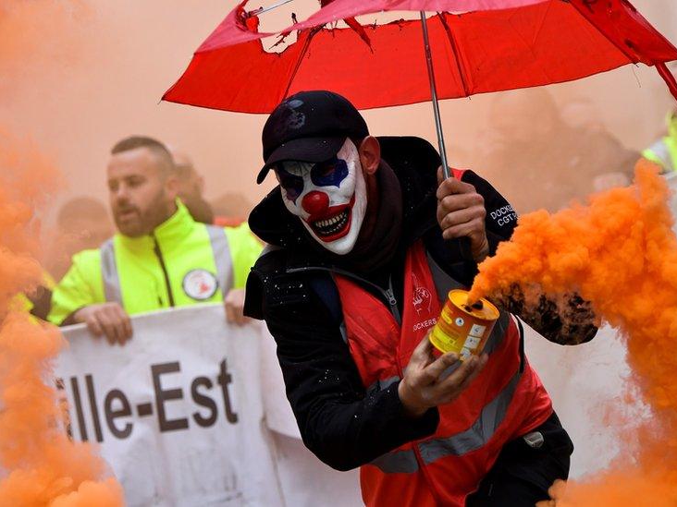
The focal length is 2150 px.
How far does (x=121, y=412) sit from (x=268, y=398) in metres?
0.68

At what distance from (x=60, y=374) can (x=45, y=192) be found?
294 cm

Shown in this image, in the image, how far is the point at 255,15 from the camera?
5.93 meters

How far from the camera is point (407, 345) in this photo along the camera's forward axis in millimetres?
5278

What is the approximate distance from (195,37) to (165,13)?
0.21m

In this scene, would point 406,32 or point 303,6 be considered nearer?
point 406,32

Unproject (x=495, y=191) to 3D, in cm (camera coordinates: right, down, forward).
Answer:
(40, -16, 554)

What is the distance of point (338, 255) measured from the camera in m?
5.50

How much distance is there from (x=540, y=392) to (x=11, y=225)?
5.97 ft

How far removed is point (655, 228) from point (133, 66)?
6.92 m

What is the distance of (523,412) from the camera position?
5.59 meters

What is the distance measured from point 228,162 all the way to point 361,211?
242 inches

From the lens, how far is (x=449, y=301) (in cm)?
459

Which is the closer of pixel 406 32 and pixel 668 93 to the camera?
pixel 406 32

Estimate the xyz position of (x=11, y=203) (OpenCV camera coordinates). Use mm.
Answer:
(-1017, -155, 6677)

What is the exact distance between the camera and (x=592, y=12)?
546 centimetres

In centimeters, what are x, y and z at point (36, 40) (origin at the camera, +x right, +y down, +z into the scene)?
(-99, -70, 706)

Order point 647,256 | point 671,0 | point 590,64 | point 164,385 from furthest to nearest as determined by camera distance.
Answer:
point 671,0
point 164,385
point 590,64
point 647,256

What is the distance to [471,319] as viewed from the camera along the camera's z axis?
456cm

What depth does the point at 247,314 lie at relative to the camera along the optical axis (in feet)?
19.2

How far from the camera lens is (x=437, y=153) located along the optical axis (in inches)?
229

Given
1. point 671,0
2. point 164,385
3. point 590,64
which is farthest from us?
point 671,0

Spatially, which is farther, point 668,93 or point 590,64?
point 668,93
